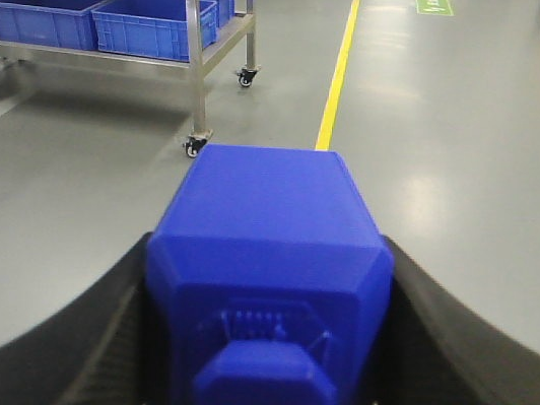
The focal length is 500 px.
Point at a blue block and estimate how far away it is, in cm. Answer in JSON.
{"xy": [270, 253], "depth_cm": 8.7}
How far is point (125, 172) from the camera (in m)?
1.931
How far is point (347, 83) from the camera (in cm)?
268.1
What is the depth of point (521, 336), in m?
1.319
